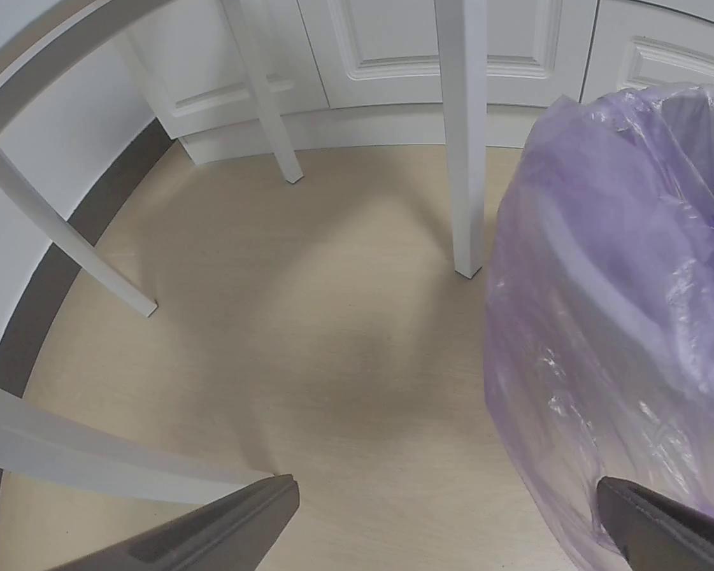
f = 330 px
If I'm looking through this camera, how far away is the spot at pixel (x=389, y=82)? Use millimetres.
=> 474 mm
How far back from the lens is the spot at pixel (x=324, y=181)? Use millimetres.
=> 572 mm
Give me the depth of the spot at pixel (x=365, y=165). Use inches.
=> 22.4 in
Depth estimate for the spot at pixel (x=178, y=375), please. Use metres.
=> 0.425 m
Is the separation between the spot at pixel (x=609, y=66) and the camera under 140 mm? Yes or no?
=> no
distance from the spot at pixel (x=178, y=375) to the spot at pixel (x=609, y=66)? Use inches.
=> 28.3 in
